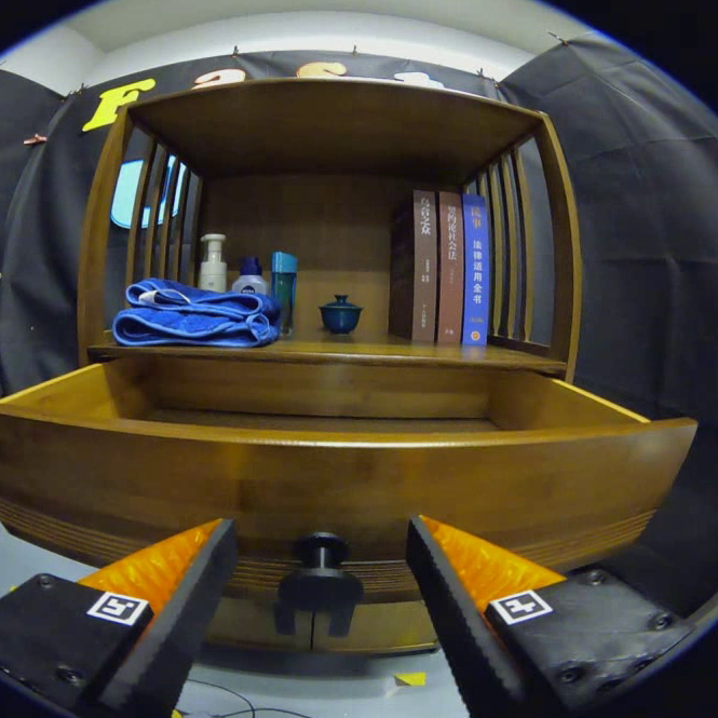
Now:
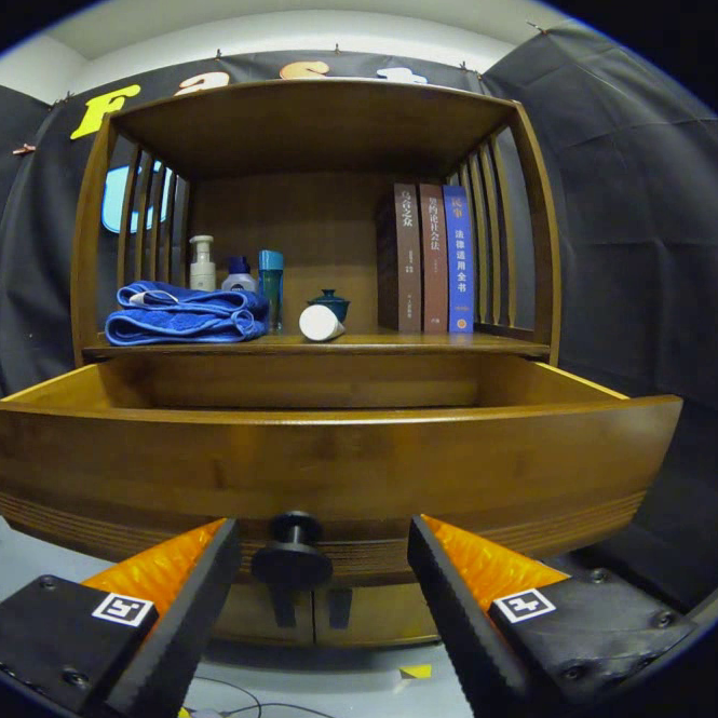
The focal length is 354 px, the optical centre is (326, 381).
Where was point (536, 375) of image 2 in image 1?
[551, 391]
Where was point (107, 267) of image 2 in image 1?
[115, 262]
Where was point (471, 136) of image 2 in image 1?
[493, 145]
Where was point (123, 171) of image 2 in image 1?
[137, 164]
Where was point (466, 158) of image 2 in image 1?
[487, 166]
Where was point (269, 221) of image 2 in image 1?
[282, 222]
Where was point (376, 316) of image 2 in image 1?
[387, 324]
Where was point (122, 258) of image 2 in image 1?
[131, 254]
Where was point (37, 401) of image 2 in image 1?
[38, 403]
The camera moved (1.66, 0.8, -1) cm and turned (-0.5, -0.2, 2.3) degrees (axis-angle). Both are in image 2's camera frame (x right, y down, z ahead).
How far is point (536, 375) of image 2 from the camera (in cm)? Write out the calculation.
Same point in image 1: (551, 391)
Lens distortion: too large to triangulate
Depth ≈ 31.0 cm
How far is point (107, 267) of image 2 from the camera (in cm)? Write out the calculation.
Same point in image 1: (115, 262)
Lens distortion: too large to triangulate
Depth ≈ 87.7 cm
